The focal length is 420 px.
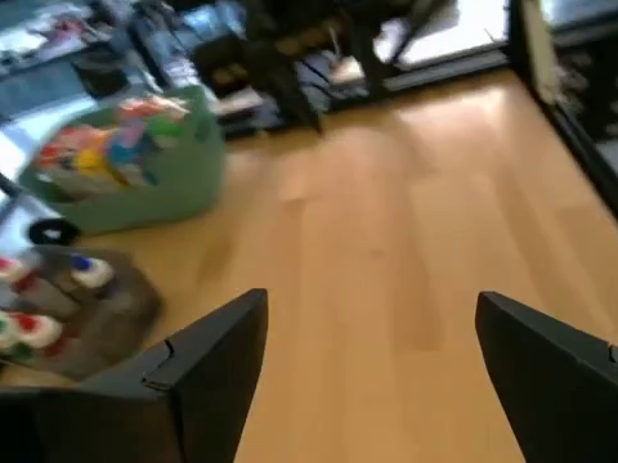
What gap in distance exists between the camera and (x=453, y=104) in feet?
2.000

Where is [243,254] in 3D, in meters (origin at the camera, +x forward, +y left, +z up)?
(0.532, 0.081, -0.029)

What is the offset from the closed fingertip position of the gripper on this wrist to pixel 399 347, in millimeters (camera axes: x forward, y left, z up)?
(272, -68, -88)

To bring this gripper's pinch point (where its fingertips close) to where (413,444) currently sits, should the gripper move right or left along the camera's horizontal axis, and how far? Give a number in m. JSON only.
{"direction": "right", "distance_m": 0.067}

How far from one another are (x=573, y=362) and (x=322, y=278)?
40.3 centimetres

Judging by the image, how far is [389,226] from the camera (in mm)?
486

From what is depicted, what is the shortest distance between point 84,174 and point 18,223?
2.419 m

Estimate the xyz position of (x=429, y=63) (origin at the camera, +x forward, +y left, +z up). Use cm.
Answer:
(68.1, -20.0, 27.8)

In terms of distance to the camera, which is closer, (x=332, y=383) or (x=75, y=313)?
(x=332, y=383)

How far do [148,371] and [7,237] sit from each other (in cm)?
295.5

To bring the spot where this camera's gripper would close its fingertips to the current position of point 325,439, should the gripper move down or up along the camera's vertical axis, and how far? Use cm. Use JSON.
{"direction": "down", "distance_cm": 15.5}

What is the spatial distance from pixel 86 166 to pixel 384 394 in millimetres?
481

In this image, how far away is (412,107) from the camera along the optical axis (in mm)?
640

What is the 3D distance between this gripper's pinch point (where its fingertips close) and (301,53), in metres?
0.292

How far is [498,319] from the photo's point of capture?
3.56 inches

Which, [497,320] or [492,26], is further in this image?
[492,26]

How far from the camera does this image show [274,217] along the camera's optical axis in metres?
0.561

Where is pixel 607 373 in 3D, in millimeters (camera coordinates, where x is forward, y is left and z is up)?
(60, -46, -22)

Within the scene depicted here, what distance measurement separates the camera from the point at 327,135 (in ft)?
2.150

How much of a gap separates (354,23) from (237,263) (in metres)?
0.312

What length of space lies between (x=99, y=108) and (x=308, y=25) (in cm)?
47.2

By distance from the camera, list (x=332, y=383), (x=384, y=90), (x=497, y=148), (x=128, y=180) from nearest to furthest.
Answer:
(x=332, y=383) → (x=497, y=148) → (x=128, y=180) → (x=384, y=90)

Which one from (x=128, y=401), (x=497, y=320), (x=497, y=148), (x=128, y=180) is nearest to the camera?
(x=128, y=401)

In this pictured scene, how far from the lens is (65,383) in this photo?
1.569 ft

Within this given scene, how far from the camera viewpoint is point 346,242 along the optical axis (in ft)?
1.613

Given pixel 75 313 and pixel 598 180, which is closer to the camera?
pixel 598 180

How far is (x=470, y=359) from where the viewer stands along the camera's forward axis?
35.3 cm
